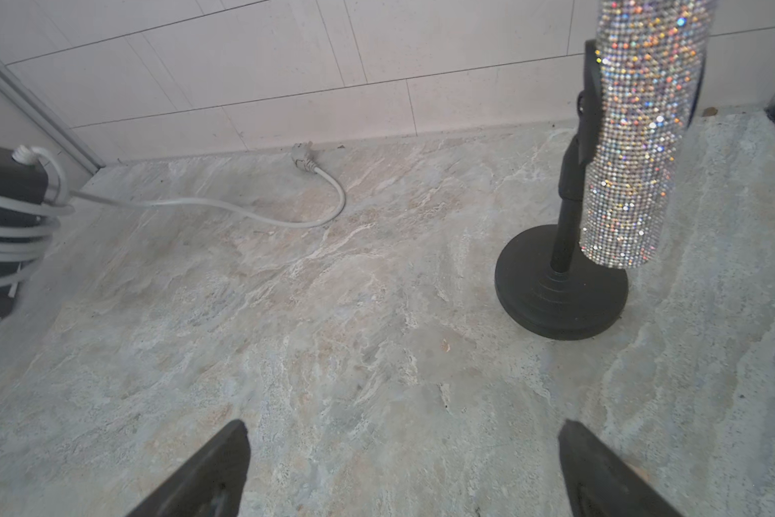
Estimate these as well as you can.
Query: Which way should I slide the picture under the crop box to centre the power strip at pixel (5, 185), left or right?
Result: Right.
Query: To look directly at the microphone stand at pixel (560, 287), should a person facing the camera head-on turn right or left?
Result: Left.
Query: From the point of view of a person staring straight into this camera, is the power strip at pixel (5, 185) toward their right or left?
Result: Right.
